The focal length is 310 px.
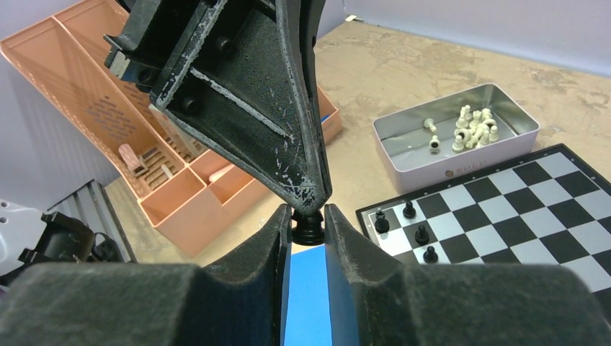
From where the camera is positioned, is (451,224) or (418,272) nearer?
(418,272)

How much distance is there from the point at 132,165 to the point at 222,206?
264 mm

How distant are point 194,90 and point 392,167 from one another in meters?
0.32

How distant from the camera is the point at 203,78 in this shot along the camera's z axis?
13.1 cm

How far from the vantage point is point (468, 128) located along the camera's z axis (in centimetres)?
46.2

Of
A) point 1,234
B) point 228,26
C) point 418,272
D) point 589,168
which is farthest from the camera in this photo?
point 589,168

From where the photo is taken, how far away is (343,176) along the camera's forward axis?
1.572 ft

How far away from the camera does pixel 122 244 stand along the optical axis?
1.656 feet

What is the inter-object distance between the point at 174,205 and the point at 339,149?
0.27 m

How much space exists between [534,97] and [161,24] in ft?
1.79

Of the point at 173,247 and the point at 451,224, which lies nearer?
the point at 451,224

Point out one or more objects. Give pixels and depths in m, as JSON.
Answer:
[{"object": "board", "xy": [533, 216], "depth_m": 0.348}, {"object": "metal tin", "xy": [403, 155], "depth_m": 0.472}]

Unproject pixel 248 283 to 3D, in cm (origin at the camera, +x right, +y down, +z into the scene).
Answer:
(-1.3, 2.3, 6.7)

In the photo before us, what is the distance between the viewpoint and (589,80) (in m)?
0.48

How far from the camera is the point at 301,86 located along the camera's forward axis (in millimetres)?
130

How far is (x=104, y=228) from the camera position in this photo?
1.766 ft

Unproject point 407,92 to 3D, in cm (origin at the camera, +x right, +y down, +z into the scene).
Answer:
(17.4, -15.5, 56.7)

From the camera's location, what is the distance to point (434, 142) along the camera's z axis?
0.46 metres
